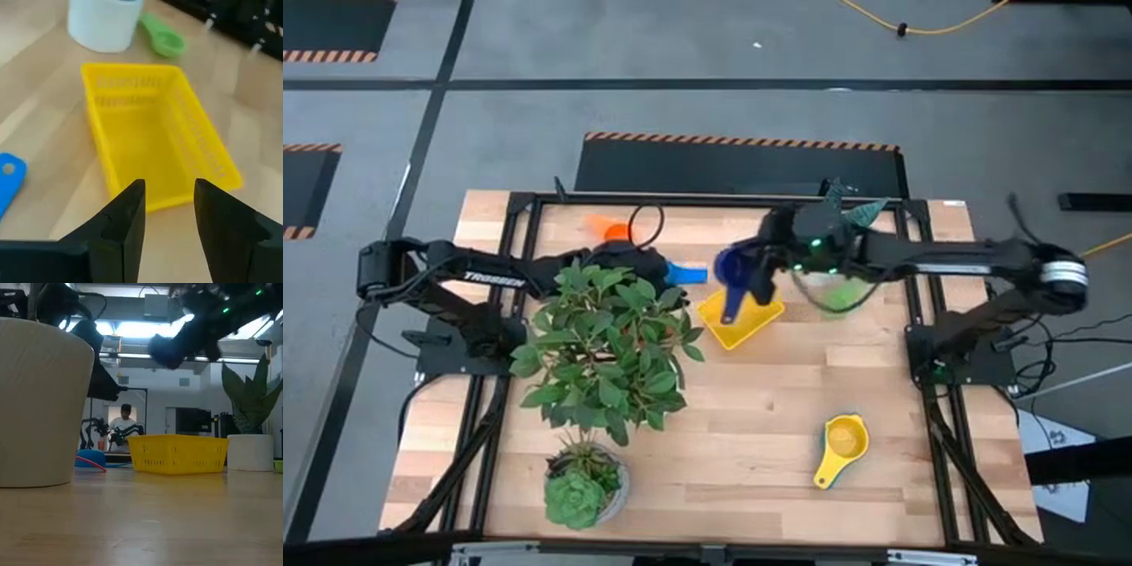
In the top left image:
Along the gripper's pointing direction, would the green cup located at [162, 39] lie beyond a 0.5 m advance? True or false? False.
